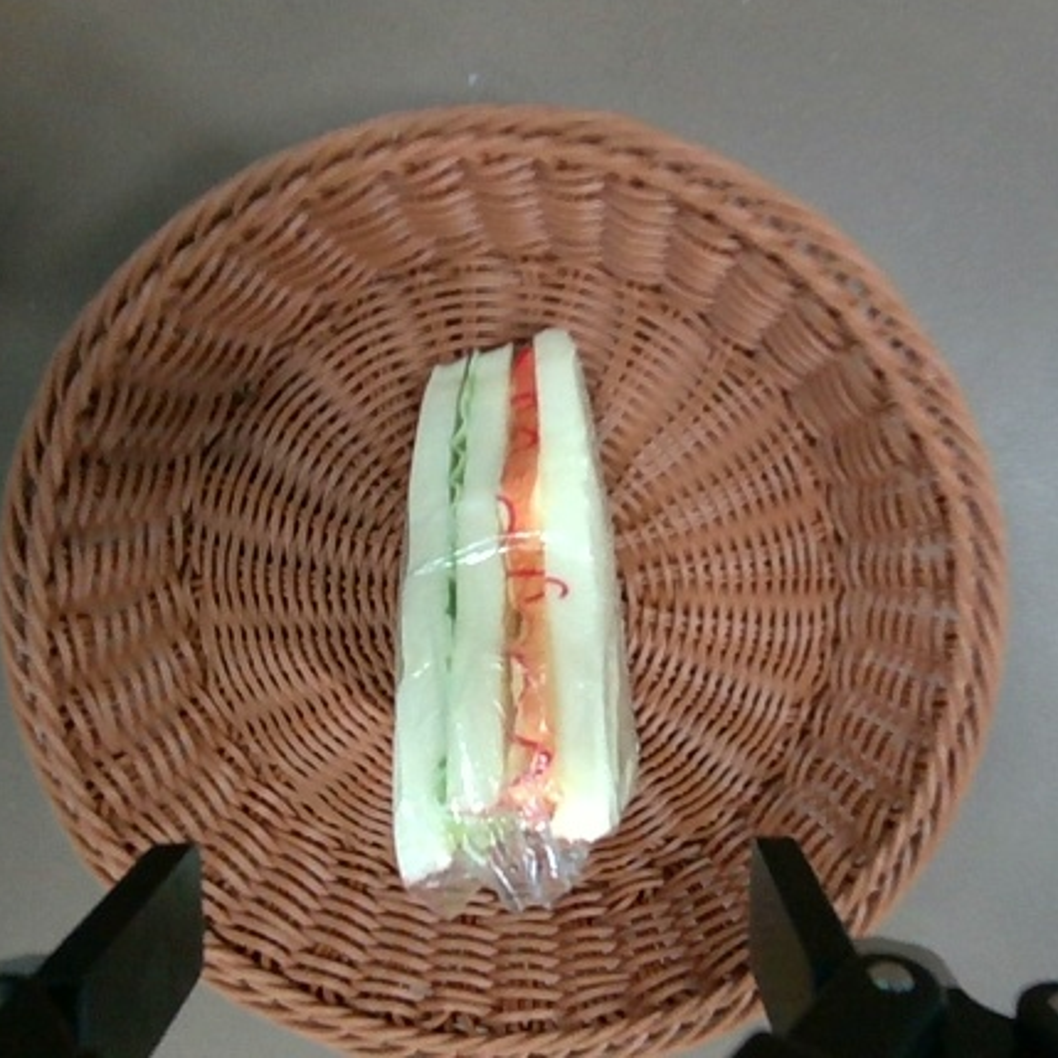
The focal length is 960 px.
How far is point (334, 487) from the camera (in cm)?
31.2
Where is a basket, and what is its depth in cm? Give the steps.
Location: (802, 368)
Opposite edges: (1, 582), (1004, 582)
Apparent size = 1004 - 1 = 1003 px
True size ≈ 28.8 cm
Distance from the camera = focal length × true size / apparent size = 960 × 28.8 / 1003 = 27.6 cm
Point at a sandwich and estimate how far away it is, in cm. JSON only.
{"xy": [516, 615], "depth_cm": 22.9}
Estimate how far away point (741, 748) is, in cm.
32.5
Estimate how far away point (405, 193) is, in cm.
26.9
